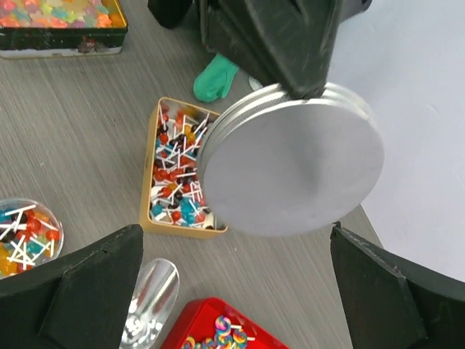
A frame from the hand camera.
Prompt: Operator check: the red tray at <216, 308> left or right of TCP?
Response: left

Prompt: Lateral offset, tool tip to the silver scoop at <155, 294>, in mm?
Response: left: 109 millimetres

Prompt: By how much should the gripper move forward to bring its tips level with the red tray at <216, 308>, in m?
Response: 0.085 metres

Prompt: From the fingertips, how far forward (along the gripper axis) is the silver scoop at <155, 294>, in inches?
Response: 3.4 inches

